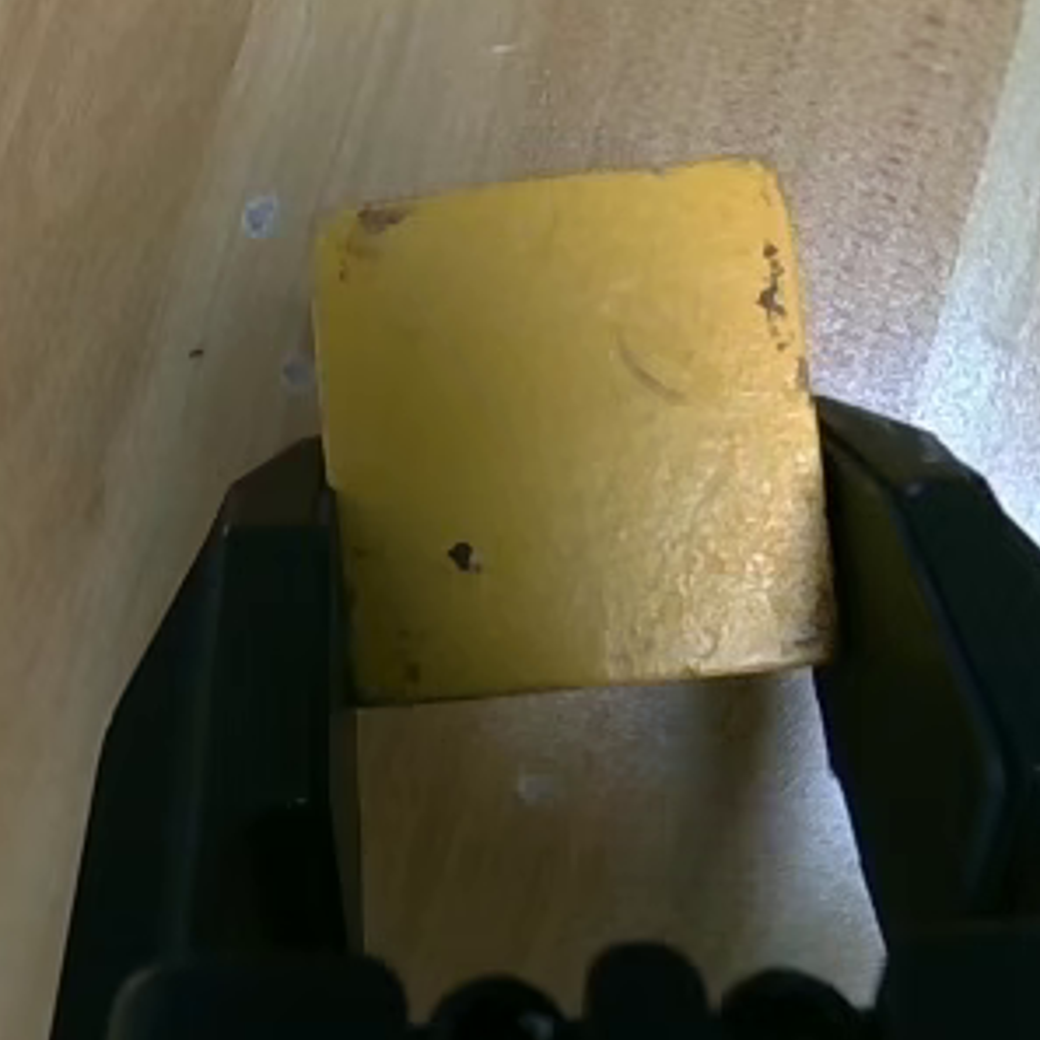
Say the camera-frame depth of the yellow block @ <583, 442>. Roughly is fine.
4 in
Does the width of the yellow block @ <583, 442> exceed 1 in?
yes
